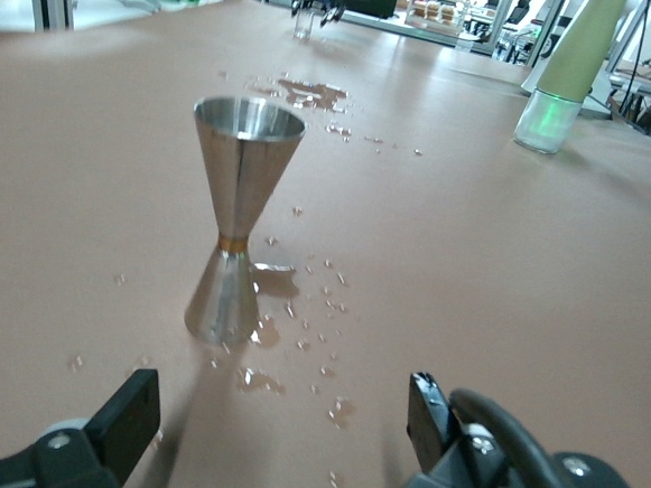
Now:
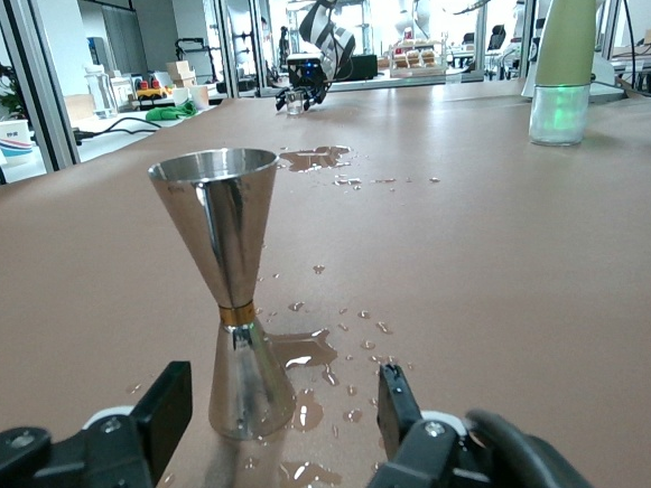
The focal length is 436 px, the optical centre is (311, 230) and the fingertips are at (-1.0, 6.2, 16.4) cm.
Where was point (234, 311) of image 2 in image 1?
[232, 241]
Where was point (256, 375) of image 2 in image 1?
[234, 296]
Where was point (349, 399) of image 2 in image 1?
[302, 331]
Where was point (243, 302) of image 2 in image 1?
[242, 236]
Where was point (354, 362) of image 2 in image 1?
[312, 302]
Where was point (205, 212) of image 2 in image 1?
[237, 162]
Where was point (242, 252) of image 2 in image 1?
[255, 198]
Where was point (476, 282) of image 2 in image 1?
[428, 261]
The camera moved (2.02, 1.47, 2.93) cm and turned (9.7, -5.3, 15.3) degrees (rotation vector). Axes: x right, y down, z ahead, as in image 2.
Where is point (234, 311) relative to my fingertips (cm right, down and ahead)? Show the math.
Same point in image 1: (232, 241)
Lens distortion: small
Without the rotation = (232, 241) rotated by (-9.7, 5.3, -15.3) degrees = (287, 330)
Shift in x = 287 - 234 = 53 px
Pixels from centre = 287 - 311 = -24 px
Depth = (focal length * move right - pixels from centre * move ahead) / shift = (436 * 2.02 - (-24) * 2.93) / 53 = (880.72 - (-70.32)) / 53 = 951.04 / 53 = 17.9 cm
Right of the camera = (x - centre x) * depth / focal length = (234 - 311) * 17.9 / 436 = -3.2 cm
Down from the camera = (y - centre y) * depth / focal length = (311 - 230) * 17.9 / 436 = 3.3 cm
From the fingertips = (right, down, depth) - fingertips = (-3.2, 3.3, 17.9) - (-1.0, 6.2, 16.4) = (-2.2, -2.9, 1.5) cm
Between the fingers? no
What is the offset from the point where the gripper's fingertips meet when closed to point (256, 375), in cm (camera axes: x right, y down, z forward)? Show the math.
Same point in image 1: (234, 296)
Lens distortion: small
Without the rotation = (234, 296) rotated by (-9.7, 5.3, -15.3) degrees = (303, 386)
Shift in x = 303 - 256 = 47 px
Pixels from centre = 303 - 311 = -8 px
Depth = (focal length * move right - pixels from centre * move ahead) / shift = (436 * 2.02 - (-8) * 2.93) / 47 = (880.72 - (-23.44)) / 47 = 904.16 / 47 = 19.2 cm
Right of the camera = (x - centre x) * depth / focal length = (256 - 311) * 19.2 / 436 = -2.4 cm
Down from the camera = (y - centre y) * depth / focal length = (375 - 230) * 19.2 / 436 = 6.4 cm
From the fingertips = (right, down, depth) - fingertips = (-2.4, 6.4, 19.2) - (-1.0, 6.2, 16.4) = (-1.4, 0.2, 2.8) cm
Between the fingers? no
